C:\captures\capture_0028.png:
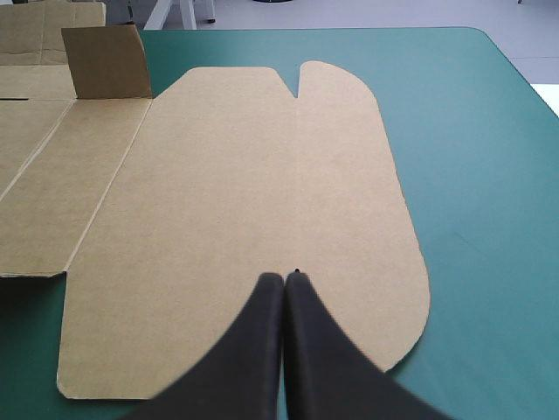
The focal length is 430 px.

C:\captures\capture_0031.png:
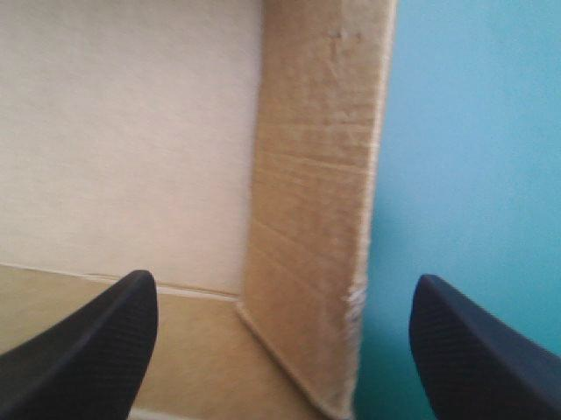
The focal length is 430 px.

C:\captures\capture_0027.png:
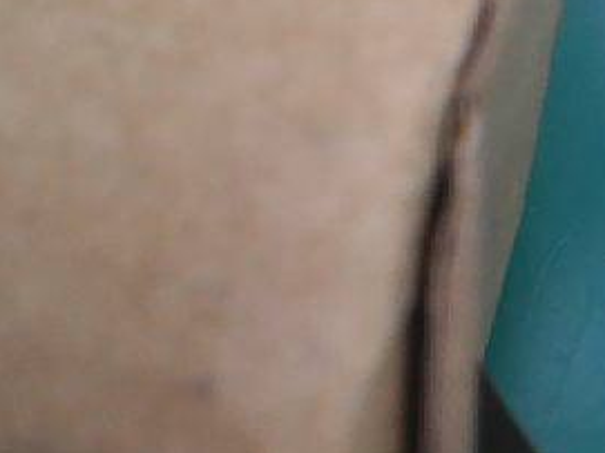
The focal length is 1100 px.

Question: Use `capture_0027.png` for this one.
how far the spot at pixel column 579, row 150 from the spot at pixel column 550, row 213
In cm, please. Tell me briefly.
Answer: Around 1.6 centimeters.

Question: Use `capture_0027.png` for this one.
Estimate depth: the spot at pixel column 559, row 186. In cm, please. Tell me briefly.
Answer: Depth: 25.6 centimeters.

